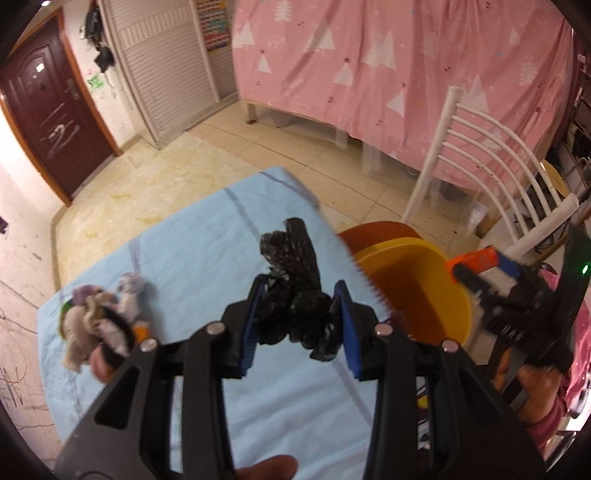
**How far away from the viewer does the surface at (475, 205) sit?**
The surface at (475, 205) sits about 113.4 centimeters away.

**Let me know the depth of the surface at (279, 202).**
The depth is 29.0 centimeters.

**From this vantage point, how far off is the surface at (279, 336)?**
It's roughly 9.7 centimeters from the lens.

